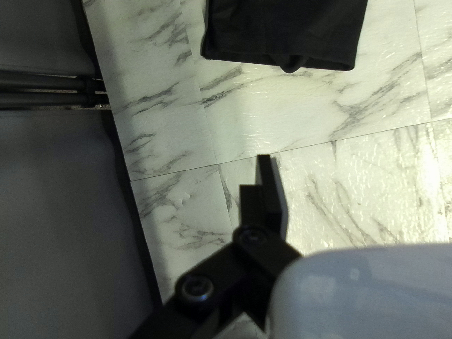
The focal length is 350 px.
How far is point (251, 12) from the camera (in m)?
0.49
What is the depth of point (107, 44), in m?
0.56
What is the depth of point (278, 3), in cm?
46.9
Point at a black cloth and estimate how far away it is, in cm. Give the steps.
Position in the image: (289, 27)
Endpoints: (206, 29), (360, 29)
Apparent size = 360 - 206 = 154 px
Real size ≈ 21.4 cm
Distance from the camera = focal length * real size / apparent size = 350 * 21.4 / 154 = 48.6 cm
